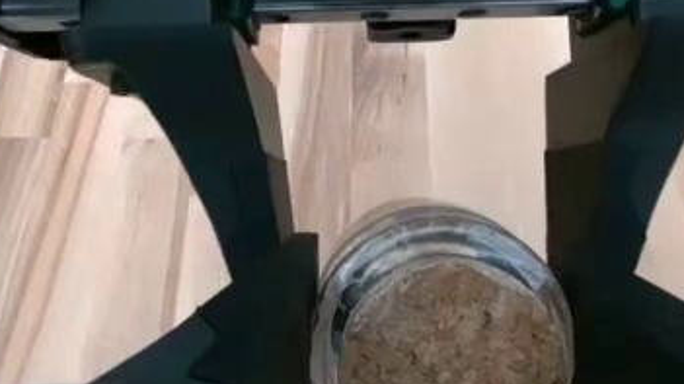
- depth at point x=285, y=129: 366mm.
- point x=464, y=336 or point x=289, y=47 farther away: Point x=289, y=47.
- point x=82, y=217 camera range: 356mm.
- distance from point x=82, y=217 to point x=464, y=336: 315mm.
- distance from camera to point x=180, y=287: 335mm.
